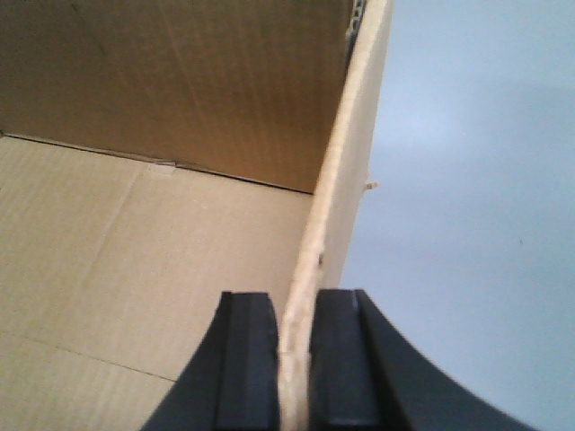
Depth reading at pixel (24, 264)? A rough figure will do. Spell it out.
thirty-two centimetres
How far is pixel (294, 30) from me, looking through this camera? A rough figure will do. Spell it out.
eighteen centimetres
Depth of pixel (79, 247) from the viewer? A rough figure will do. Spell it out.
thirty-two centimetres
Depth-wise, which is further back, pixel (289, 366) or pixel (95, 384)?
pixel (95, 384)
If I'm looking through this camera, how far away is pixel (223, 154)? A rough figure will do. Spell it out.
thirty centimetres
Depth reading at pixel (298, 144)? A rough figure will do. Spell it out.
twenty-eight centimetres
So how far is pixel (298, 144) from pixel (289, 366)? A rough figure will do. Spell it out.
twenty centimetres
